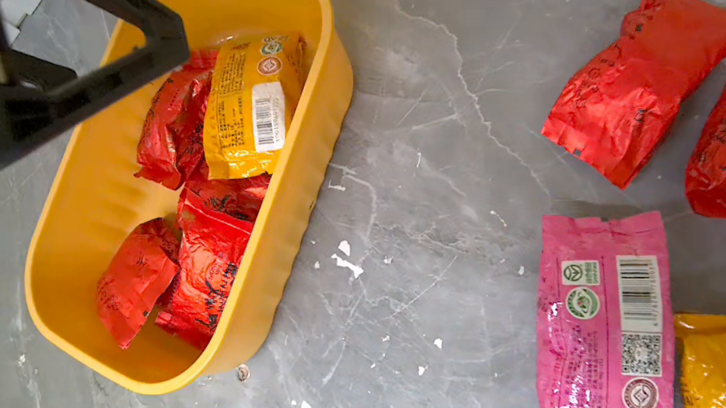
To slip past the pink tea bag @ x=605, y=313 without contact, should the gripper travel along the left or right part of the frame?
left
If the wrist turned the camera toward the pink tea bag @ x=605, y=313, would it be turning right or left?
right
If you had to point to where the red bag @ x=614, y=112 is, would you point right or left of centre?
right
